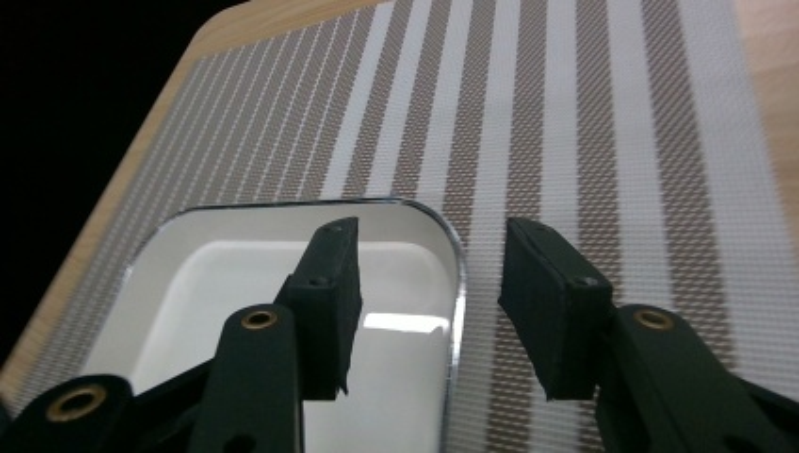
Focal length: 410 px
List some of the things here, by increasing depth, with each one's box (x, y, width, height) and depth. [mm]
- striped woven placemat: [13, 0, 786, 451]; 132 mm
- white enamel tray: [83, 200, 382, 253]; 182 mm

